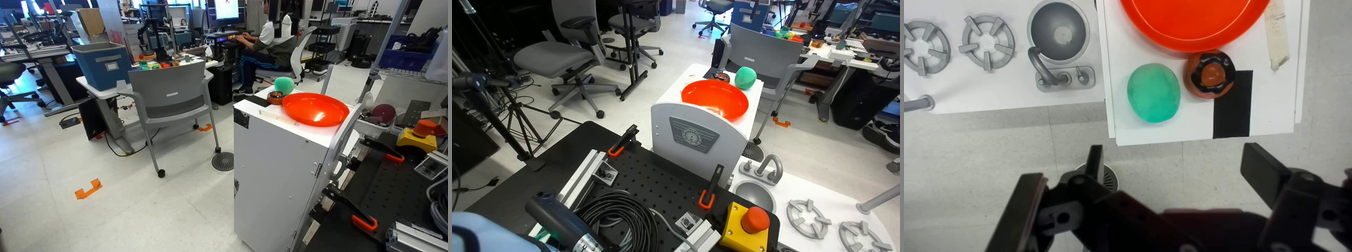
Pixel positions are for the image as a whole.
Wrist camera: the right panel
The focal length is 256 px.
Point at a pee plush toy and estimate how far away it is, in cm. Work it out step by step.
Pixel: (1153, 92)
Edges: (1154, 63), (1154, 123)
Size in pixels = 123 - 63 = 60 px
Actual size ≈ 6.7 cm
Distance = focal length · actual size / size in pixels = 256 · 6.7 / 60 = 28.6 cm
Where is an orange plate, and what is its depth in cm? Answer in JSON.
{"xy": [1197, 20], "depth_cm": 30.9}
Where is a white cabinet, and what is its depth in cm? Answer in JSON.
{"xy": [1197, 122], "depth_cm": 34.3}
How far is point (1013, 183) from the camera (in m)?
1.222
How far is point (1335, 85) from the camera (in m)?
1.169
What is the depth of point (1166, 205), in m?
1.268
